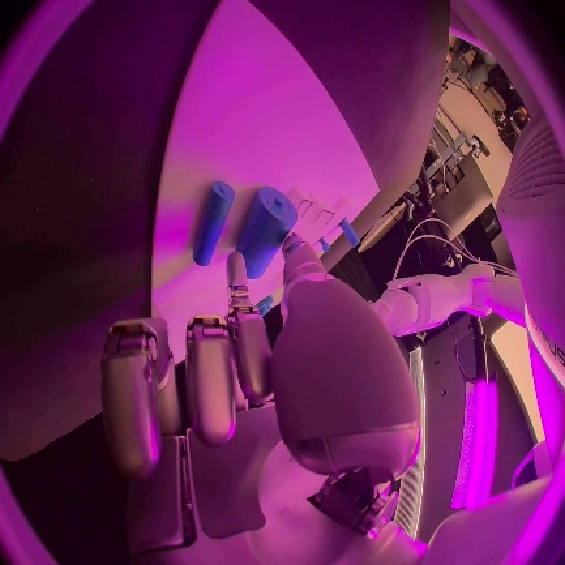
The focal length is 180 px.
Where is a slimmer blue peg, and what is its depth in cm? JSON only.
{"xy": [212, 222], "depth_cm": 9.5}
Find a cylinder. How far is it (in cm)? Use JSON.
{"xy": [265, 230], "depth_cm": 12.2}
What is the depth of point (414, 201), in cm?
60.9
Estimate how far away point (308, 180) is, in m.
0.146
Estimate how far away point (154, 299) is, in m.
0.130
